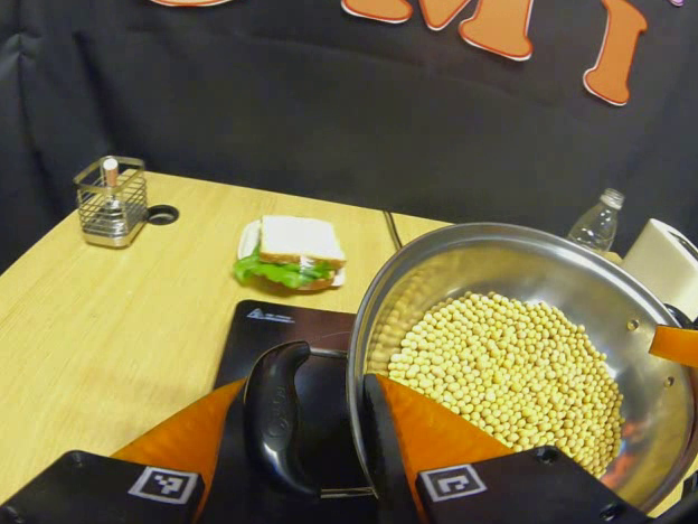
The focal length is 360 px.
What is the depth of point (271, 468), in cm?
8.8
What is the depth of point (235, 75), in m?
0.595
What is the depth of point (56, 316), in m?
0.307
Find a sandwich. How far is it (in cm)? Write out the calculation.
Pixel: (296, 258)
Opposite edges: (254, 249), (345, 258)
Size in pixels = √((345 − 254)² + (258 − 249)²) = 91 px
Physical size ≈ 11.5 cm
Distance = focal length × physical size ÷ size in pixels = 360 × 11.5 ÷ 91 = 45.5 cm
